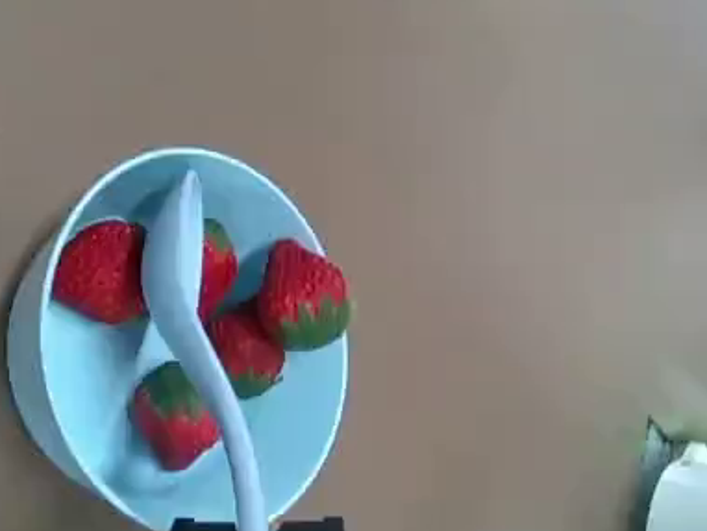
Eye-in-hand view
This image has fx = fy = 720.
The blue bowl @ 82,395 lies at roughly 223 mm from the camera.
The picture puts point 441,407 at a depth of 381 mm.
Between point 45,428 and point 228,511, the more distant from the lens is point 228,511.
